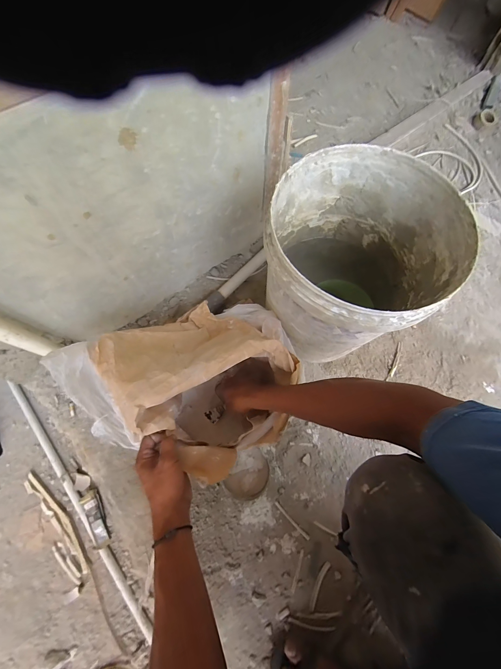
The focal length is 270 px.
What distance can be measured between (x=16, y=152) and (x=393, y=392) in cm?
54.0

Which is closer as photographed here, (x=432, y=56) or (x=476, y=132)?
(x=476, y=132)

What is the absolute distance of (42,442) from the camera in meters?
0.653

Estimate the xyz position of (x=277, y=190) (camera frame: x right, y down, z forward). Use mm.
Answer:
(44, -230, 429)

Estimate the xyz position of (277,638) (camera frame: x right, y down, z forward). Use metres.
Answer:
(0.051, 0.578, 0.513)

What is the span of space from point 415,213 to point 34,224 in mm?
633

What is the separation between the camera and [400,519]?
248 mm

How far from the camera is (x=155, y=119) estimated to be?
1.268 ft

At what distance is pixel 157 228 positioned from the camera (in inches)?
21.19

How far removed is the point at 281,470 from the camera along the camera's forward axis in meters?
0.617

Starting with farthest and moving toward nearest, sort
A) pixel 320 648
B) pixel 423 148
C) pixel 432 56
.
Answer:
pixel 432 56
pixel 423 148
pixel 320 648

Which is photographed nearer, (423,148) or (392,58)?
(423,148)

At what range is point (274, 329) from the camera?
0.543 meters

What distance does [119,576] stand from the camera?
572 millimetres

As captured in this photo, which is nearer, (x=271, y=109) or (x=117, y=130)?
(x=117, y=130)

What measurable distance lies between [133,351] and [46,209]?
25.0cm

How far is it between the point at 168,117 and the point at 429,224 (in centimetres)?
46.8

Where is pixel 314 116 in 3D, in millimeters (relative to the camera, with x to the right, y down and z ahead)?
(243, -821, 1016)

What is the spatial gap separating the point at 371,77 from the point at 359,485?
1505mm

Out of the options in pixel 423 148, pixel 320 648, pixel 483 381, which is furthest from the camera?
pixel 423 148

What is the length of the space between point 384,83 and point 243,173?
3.285ft

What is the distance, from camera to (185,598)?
309mm

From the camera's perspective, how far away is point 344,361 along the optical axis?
0.714 metres
